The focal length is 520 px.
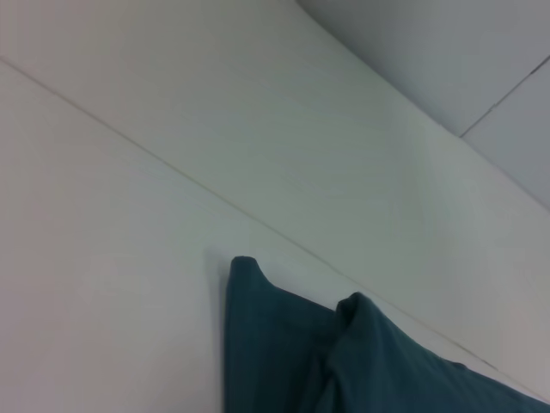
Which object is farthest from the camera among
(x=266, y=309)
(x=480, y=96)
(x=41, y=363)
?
(x=480, y=96)

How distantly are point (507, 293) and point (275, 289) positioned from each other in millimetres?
357

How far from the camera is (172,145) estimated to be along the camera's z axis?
32.9cm

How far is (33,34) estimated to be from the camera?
312 millimetres

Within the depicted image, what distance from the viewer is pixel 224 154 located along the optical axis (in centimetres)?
36.4

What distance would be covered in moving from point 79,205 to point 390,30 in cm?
70.0

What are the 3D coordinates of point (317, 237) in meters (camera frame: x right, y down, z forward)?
(0.034, 0.019, 0.369)

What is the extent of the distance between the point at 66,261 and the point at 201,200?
0.105 m

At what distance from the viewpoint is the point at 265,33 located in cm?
61.2

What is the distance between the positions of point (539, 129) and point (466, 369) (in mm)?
693

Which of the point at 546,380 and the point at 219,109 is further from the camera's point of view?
the point at 546,380

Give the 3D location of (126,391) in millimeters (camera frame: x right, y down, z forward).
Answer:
(-53, 68, 197)

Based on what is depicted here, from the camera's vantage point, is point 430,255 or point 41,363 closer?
point 41,363

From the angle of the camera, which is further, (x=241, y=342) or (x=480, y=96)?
(x=480, y=96)

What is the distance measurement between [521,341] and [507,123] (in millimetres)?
540

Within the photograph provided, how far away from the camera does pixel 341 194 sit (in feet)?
1.463

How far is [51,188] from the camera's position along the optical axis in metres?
0.241

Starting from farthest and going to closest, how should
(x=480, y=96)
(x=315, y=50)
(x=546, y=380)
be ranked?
(x=480, y=96), (x=315, y=50), (x=546, y=380)

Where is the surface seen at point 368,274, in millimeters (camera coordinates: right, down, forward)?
(72, 47, 381)

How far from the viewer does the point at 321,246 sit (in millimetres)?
364

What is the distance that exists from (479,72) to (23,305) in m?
0.840

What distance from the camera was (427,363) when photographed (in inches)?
13.61

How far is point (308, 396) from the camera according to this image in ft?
0.803
